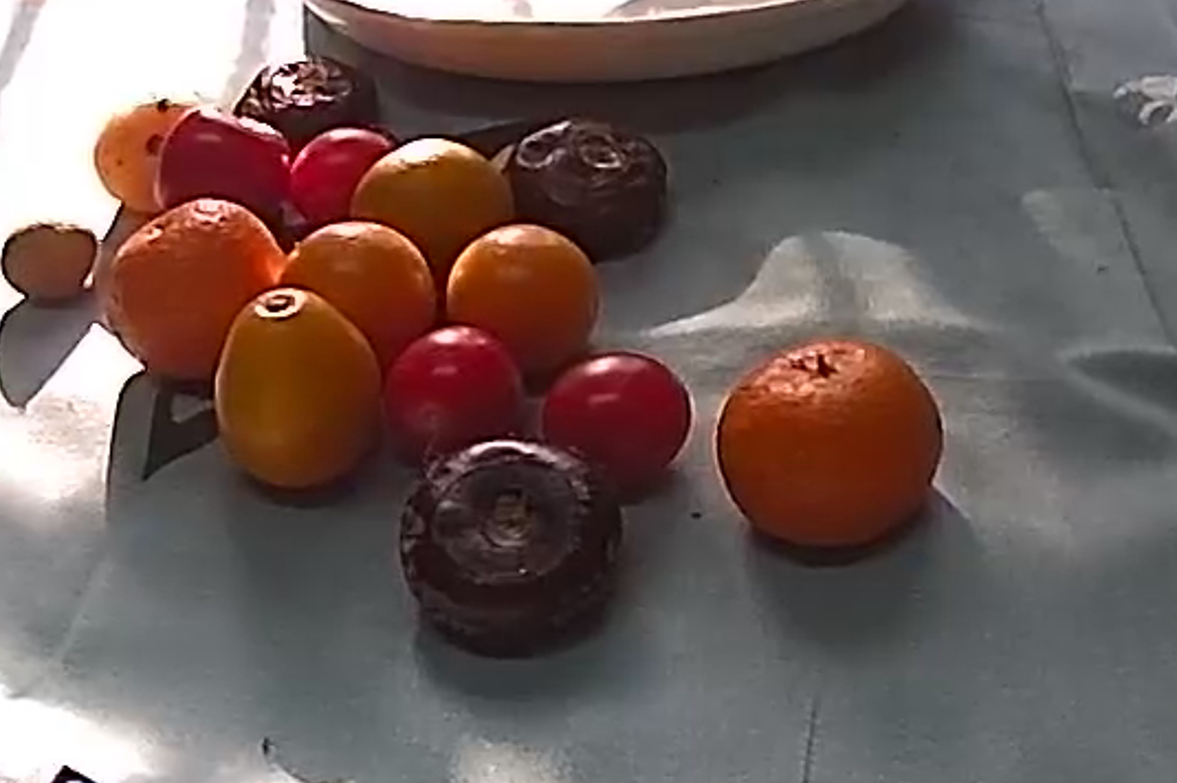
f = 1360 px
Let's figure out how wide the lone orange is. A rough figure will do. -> 2 inches.
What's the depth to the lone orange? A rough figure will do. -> 10 inches.
